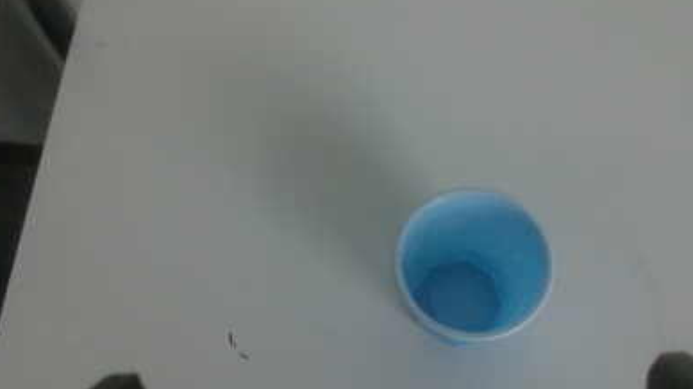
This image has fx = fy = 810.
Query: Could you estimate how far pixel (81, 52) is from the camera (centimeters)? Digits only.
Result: 50.0
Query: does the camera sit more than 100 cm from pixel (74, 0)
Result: no
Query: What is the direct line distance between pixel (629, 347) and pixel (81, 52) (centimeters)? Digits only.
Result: 35.9
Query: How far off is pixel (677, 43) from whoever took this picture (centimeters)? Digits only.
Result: 48.6
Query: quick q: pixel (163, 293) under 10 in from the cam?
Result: no
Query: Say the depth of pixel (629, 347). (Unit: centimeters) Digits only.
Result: 41.5
